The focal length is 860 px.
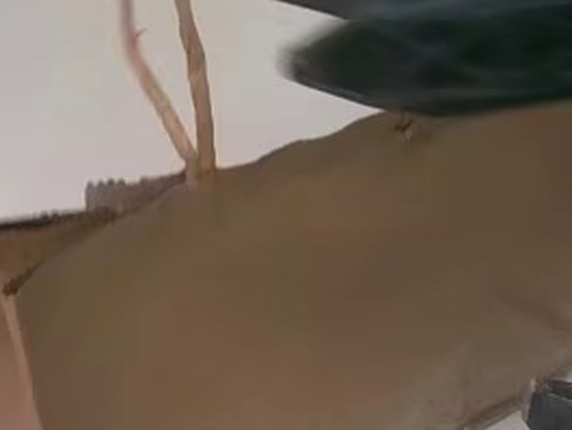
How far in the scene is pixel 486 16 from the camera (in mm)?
144

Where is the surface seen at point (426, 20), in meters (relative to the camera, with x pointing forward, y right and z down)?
(0.143, 0.021, -0.030)

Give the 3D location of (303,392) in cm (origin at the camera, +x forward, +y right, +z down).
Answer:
(23.3, 0.5, 4.9)

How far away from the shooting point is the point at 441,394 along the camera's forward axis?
0.905 ft

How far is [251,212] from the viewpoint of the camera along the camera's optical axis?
203 millimetres

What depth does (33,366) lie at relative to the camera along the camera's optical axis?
172 millimetres

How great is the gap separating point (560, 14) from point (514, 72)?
0.035 ft

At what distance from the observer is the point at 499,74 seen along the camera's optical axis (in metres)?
0.151

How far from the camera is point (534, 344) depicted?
0.296 meters

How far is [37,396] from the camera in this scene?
0.174 metres

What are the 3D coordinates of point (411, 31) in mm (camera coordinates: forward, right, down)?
(144, 19, -29)

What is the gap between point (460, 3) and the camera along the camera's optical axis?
143 mm

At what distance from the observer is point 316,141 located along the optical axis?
0.682 feet
